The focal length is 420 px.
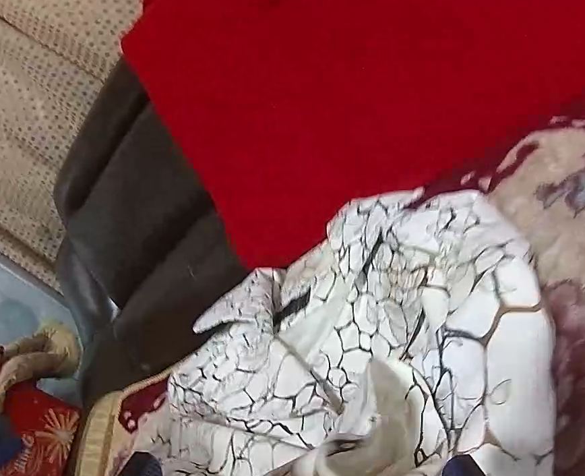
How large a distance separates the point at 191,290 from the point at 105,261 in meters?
0.29

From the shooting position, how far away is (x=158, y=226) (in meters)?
0.69

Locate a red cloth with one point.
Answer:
(392, 36)

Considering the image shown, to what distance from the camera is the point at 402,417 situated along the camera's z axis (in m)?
0.19

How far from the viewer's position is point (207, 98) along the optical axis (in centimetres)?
52.0

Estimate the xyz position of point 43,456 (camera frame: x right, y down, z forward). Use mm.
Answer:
(-483, 385, 598)

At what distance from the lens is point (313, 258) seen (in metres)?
0.47

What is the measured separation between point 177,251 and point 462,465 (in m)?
0.61

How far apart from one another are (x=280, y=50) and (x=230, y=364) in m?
0.36

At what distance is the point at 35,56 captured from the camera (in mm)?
764

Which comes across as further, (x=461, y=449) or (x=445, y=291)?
(x=445, y=291)

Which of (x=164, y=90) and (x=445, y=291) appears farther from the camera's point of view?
(x=164, y=90)

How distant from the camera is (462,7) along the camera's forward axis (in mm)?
341

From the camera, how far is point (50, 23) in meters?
0.72

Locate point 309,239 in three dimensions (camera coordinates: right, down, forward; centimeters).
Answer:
(2.0, 0.1, 48.8)

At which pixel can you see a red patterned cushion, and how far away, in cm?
(35, 460), 58.3 cm

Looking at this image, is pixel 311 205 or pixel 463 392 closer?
pixel 463 392

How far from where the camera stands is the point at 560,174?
251 mm

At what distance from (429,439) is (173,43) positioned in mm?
573
